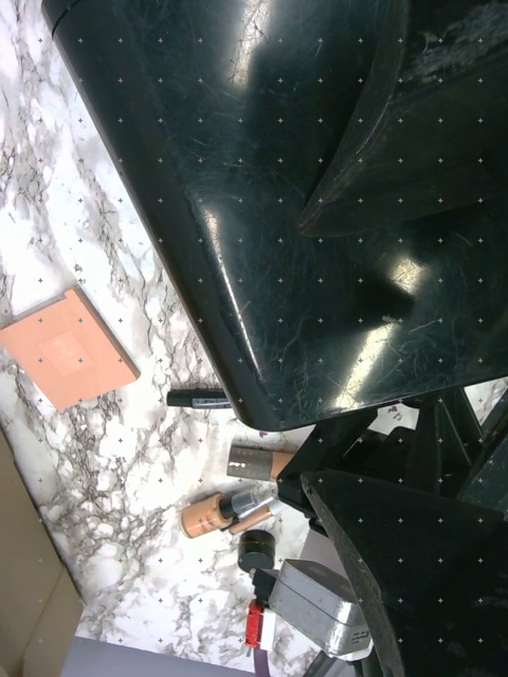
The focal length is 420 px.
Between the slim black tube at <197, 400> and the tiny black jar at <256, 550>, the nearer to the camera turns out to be the slim black tube.
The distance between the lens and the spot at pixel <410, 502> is 4.7 inches.
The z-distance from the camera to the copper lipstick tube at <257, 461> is 17.0 inches.
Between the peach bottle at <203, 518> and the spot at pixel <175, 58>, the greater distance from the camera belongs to the peach bottle at <203, 518>.
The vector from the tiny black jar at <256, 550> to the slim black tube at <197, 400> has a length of 8.7 inches.
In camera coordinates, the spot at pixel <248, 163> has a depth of 5.5 inches.
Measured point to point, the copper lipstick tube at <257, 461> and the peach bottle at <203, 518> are 4.0 inches apart.
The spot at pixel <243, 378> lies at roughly 7.2 inches from the camera.
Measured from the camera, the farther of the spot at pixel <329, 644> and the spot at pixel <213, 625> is the spot at pixel <213, 625>.
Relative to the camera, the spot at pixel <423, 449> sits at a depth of 9.1 inches.
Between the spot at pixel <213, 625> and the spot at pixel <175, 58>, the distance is 29.0 inches.
